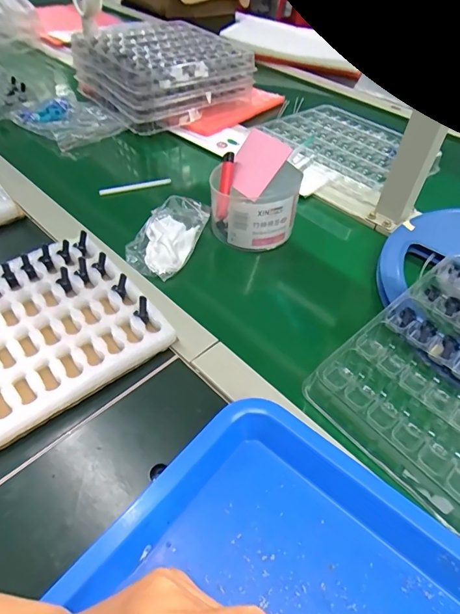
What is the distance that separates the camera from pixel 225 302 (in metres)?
0.597

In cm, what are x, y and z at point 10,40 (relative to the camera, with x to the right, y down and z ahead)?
(-50.1, -60.7, 92.9)

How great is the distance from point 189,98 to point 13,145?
363 mm

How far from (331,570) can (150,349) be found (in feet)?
0.746

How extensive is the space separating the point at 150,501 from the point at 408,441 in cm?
20.8

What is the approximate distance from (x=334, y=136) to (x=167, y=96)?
0.290 meters

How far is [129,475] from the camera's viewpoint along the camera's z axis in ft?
1.049

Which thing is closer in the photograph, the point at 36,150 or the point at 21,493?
the point at 21,493

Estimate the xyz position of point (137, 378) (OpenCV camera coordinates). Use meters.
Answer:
(-0.086, 0.067, 0.379)

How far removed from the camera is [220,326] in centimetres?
60.8

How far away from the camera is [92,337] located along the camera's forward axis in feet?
1.243

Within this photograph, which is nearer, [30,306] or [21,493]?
[21,493]

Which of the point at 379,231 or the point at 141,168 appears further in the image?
the point at 141,168

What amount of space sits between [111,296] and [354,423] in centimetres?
26.1

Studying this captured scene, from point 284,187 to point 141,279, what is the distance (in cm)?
20.2

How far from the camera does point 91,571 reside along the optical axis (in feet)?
0.826

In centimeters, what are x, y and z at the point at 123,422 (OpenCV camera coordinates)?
(-9.0, 9.8, 34.7)

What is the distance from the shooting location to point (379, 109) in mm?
879

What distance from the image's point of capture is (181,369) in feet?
1.273

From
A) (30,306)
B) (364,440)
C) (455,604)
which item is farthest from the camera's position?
(30,306)

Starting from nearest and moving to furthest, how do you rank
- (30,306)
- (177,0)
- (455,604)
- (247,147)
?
(455,604), (30,306), (247,147), (177,0)

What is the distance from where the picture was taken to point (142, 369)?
38.6 cm

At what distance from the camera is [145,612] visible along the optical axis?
0.553 feet
